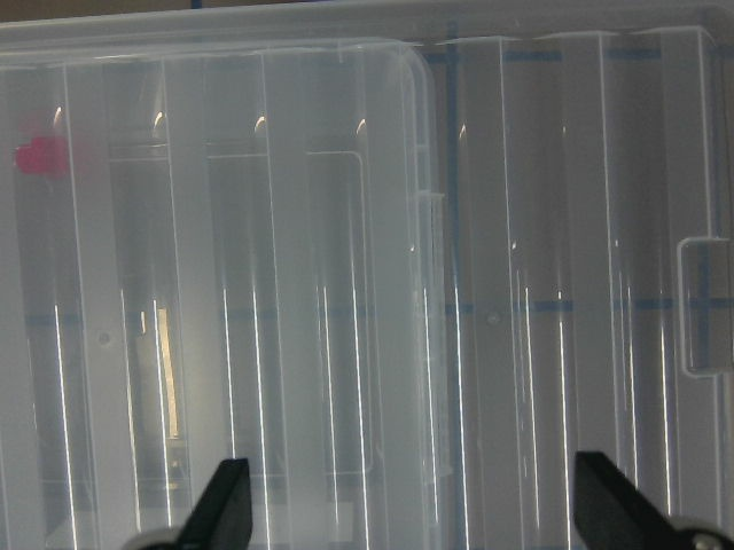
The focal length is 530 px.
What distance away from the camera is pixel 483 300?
51.1 cm

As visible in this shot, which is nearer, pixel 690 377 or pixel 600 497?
pixel 600 497

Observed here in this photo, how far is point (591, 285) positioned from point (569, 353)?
6.8 centimetres

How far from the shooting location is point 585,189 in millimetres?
508

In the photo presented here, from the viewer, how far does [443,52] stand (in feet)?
1.652

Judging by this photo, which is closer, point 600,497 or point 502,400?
point 600,497

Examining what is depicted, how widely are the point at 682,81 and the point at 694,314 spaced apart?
22.3cm

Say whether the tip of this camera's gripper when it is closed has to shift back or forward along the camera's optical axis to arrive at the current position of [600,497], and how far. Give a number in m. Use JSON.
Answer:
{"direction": "back", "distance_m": 0.031}

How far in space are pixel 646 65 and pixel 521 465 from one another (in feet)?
1.315

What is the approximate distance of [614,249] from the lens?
1.673 feet

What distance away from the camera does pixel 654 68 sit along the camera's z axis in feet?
1.655

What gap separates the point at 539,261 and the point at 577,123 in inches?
5.37

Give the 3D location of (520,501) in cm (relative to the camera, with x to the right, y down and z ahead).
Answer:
(14.6, 22.0, 51.7)

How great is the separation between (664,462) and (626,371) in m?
0.097

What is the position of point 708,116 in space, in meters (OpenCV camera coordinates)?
(0.323, -0.152, 0.506)

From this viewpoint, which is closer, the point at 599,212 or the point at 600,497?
the point at 600,497

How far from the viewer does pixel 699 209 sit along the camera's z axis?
50.9cm

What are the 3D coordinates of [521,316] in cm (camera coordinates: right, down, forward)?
(14.6, 4.0, 51.2)

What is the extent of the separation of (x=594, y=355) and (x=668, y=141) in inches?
8.51

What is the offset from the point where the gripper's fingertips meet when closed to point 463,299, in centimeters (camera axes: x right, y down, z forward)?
(7.9, -3.4, 35.1)

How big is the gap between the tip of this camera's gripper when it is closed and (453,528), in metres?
0.410

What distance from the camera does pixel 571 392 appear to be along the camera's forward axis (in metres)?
0.514

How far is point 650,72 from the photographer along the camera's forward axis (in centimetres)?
50.5

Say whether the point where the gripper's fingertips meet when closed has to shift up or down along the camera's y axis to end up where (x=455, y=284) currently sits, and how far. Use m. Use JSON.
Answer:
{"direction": "up", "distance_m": 0.048}

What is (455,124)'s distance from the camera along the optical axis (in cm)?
50.6
